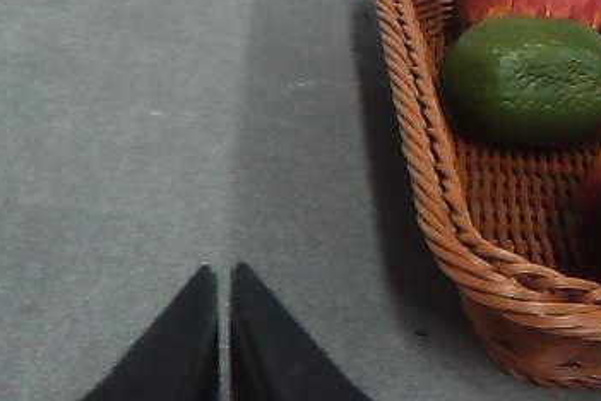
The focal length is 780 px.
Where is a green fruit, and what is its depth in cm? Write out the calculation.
Pixel: (526, 83)
Edge pixels: (537, 17), (537, 146)
Size in the image = 146 − 17 = 129 px
Actual size ≈ 5.5 cm
Depth = focal length × actual size / size in the image = 780 × 5.5 / 129 = 33.3 cm
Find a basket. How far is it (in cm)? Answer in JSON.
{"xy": [495, 208], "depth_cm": 31.3}
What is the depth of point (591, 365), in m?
0.235
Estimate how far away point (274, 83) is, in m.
0.403
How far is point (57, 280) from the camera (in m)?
0.278
